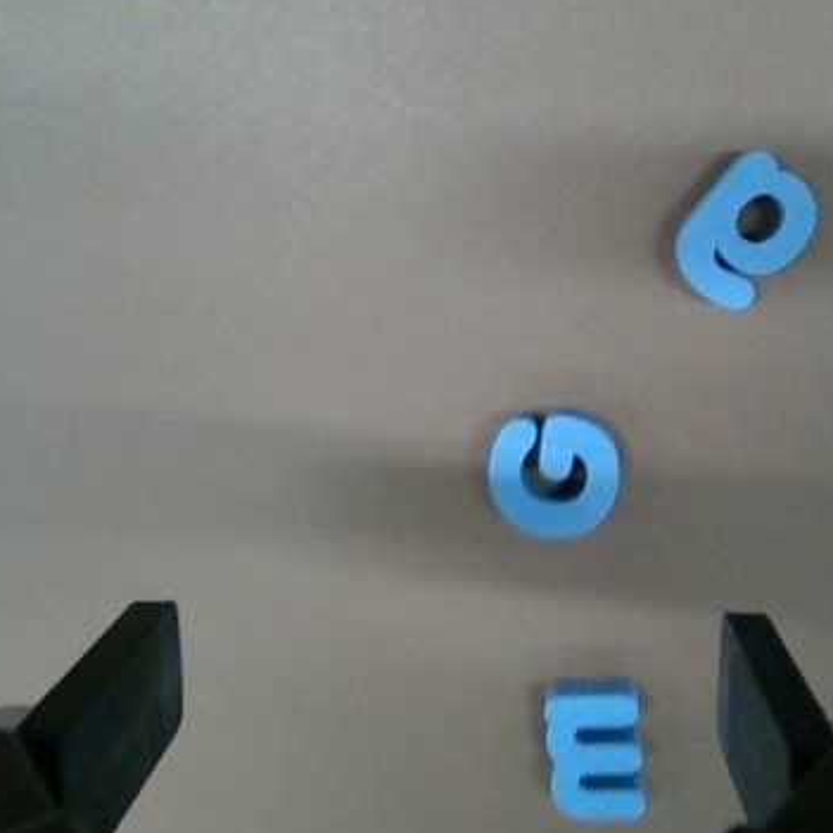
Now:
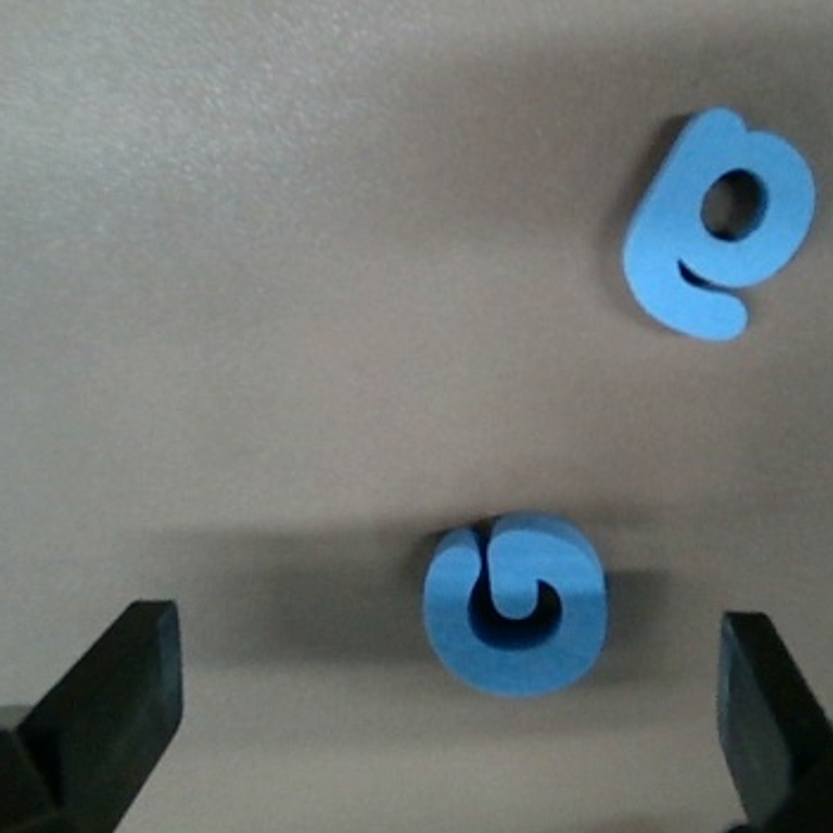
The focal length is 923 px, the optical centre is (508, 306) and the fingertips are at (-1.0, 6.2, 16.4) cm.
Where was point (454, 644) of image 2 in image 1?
[506, 490]
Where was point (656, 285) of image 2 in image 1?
[696, 263]
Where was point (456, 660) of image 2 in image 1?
[505, 502]
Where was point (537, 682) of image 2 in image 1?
[559, 527]
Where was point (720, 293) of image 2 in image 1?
[739, 276]
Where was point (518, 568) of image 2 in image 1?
[562, 443]
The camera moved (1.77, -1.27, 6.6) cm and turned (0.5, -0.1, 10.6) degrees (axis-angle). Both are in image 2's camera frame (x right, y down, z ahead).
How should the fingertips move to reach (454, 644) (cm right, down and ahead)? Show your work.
In image 1: (506, 490)
Lens distortion: small
Corrected for the turn = (506, 490) rotated by (-0.5, 0.1, -10.6) degrees = (542, 495)
Disparity in y = 495 - 644 = -149 px
Pixels from centre = 495 - 306 = 189 px
Depth = (focal length × move down - pixels from centre × move ahead) / disparity = (923 × (-1.27) - 189 × 6.6) / (-149) = (-1172.21 - 1247.4) / (-149) = -2419.61 / (-149) = 16.2 cm
Right of the camera = (x - centre x) × depth / focal length = (454 - 508) × 16.2 / 923 = -0.9 cm
Down from the camera = (y - centre y) × depth / focal length = (644 - 306) × 16.2 / 923 = 5.9 cm
From the fingertips = (right, down, depth) - fingertips = (-0.9, 5.9, 16.2) - (-1.0, 6.2, 16.4) = (0.1, -0.3, -0.2) cm
Between the fingers? yes
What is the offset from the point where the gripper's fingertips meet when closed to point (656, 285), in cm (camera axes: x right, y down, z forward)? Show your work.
In image 1: (696, 263)
Lens distortion: small
Corrected for the turn = (696, 263) rotated by (-0.5, 0.1, -10.6) degrees = (687, 237)
Disparity in y = 237 - 285 = -48 px
Pixels from centre = 237 - 306 = -69 px
Depth = (focal length × move down - pixels from centre × move ahead) / disparity = (923 × (-1.27) - (-69) × 6.6) / (-48) = (-1172.21 - (-455.4)) / (-48) = -716.81 / (-48) = 14.9 cm
Right of the camera = (x - centre x) × depth / focal length = (656 - 508) × 14.9 / 923 = 2.4 cm
Down from the camera = (y - centre y) × depth / focal length = (285 - 306) × 14.9 / 923 = -0.3 cm
From the fingertips = (right, down, depth) - fingertips = (2.4, -0.3, 14.9) - (-1.0, 6.2, 16.4) = (3.4, -6.5, -1.5) cm
Between the fingers? no
